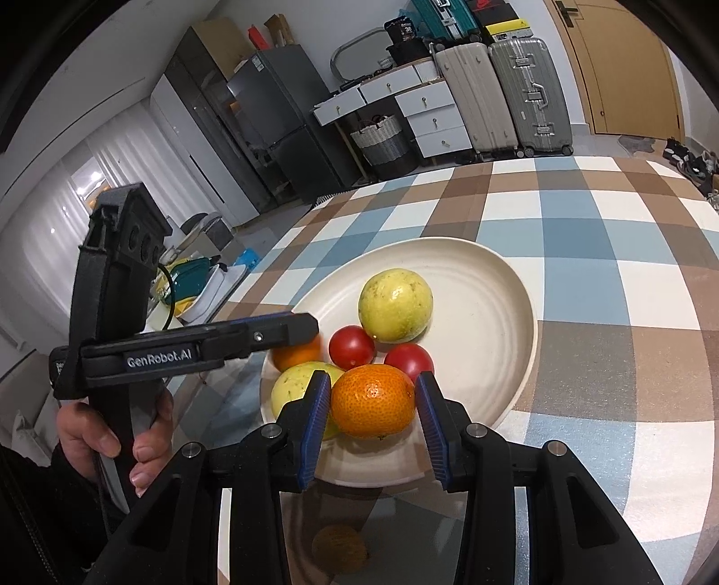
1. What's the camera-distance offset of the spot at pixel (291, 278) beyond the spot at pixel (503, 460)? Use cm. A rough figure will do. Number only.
29
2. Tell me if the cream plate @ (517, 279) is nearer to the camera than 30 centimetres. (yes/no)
Yes.
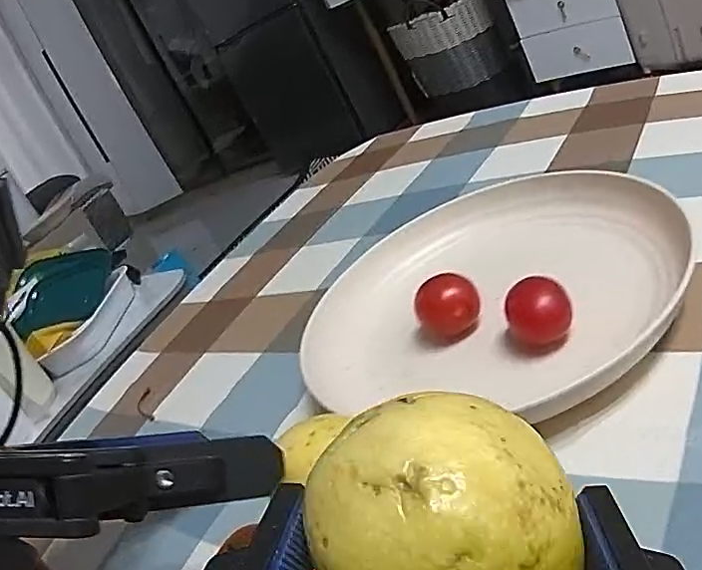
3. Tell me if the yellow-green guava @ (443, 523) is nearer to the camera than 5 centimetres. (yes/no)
No.
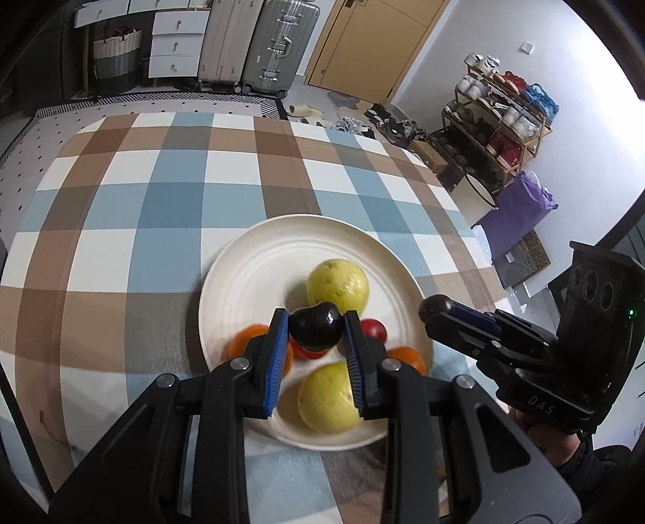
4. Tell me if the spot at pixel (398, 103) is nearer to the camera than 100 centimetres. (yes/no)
No.
